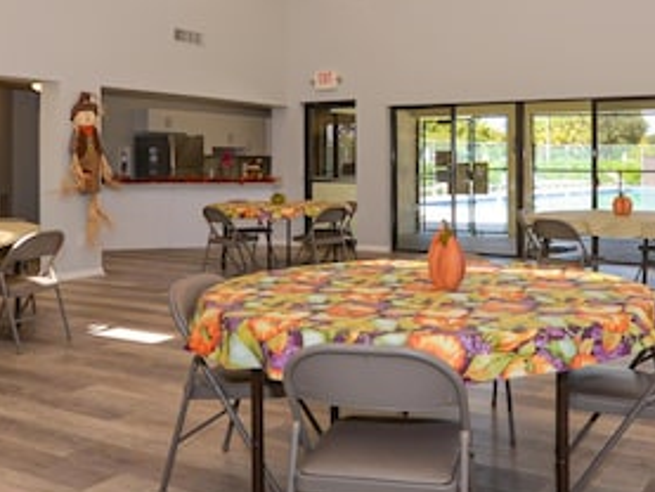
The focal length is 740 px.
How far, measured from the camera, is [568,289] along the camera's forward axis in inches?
101

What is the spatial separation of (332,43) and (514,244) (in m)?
4.00

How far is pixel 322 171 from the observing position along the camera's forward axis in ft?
37.7

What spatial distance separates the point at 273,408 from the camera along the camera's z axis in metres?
3.89

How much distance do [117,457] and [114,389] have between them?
1046 mm

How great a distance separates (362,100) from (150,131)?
3.78 m

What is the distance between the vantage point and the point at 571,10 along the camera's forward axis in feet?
28.6

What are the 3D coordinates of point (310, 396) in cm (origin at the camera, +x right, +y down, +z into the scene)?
(-3, 37, 195)

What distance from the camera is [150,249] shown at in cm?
1085

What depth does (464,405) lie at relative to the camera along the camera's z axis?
181 cm

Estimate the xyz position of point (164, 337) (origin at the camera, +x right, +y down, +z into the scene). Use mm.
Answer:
(-1132, 626, 5672)

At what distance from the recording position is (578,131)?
9.09 m

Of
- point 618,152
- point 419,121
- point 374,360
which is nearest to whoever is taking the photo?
point 374,360

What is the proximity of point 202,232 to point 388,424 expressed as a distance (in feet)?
29.9

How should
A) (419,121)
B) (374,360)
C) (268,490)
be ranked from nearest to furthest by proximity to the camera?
(374,360), (268,490), (419,121)

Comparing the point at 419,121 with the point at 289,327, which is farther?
the point at 419,121

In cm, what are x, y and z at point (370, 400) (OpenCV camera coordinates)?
(12, 38, 190)

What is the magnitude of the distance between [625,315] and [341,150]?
9.29 meters

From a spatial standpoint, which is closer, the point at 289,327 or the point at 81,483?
the point at 289,327

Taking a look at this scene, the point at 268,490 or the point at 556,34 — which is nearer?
the point at 268,490

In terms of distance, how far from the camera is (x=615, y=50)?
8.45 m

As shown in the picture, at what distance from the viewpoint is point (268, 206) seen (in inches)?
331

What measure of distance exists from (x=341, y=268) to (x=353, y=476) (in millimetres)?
1376
